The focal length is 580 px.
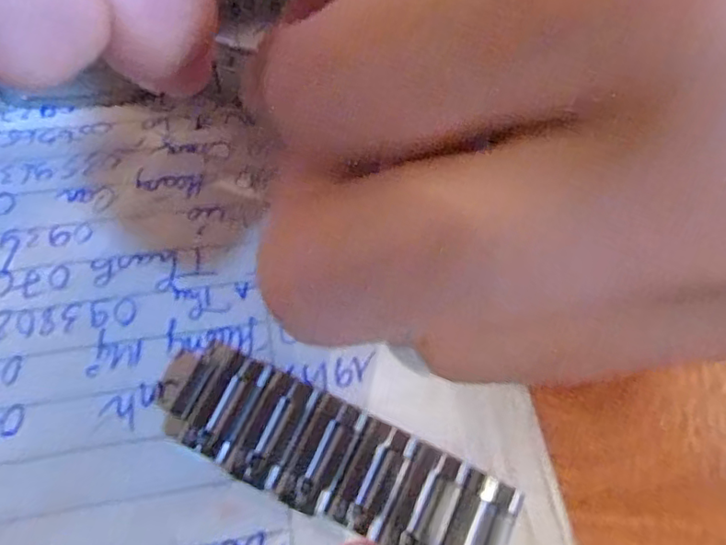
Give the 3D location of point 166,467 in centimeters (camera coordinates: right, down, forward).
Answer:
(-2.5, 2.5, 7.5)

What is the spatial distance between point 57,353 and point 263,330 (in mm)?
28

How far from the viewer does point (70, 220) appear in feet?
0.297

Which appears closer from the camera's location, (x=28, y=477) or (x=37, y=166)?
(x=28, y=477)

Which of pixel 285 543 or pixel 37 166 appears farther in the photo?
pixel 37 166

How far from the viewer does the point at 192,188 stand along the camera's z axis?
9.5cm

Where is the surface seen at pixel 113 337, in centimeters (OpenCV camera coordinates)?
(-3.5, 0.9, 8.2)

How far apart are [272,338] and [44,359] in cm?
3.1

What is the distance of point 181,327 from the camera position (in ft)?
0.274

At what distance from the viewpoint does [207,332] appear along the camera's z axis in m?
0.083

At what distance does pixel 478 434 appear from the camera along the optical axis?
0.262ft

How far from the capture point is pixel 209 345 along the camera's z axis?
8.3cm

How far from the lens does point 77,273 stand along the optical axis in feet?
0.283

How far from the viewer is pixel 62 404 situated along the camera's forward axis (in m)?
0.078

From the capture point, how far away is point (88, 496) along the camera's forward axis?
0.073 metres

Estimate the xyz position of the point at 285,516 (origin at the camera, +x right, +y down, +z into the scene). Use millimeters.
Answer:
(-10, 31, 74)

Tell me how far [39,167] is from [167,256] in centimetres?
2.8
